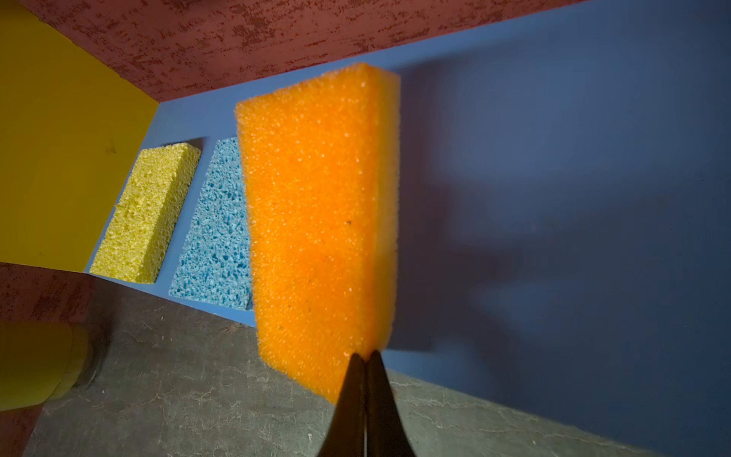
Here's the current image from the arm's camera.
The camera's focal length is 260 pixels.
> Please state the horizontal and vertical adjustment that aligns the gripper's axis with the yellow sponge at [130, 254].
left by 0.19m; down by 0.03m
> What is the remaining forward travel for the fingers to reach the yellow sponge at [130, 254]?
roughly 0.12m
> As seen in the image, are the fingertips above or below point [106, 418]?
above
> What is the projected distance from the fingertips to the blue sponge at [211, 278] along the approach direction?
roughly 0.08m
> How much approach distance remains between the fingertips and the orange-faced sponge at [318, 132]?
roughly 0.03m
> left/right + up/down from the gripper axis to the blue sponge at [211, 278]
left by 0.10m; down by 0.02m
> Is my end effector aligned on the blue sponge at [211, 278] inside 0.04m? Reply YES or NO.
NO
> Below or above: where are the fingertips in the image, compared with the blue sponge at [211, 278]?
below
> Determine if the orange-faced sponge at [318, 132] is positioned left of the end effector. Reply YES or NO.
YES
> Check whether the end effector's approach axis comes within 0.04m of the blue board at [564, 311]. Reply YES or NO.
NO
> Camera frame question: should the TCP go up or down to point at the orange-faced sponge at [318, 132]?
up
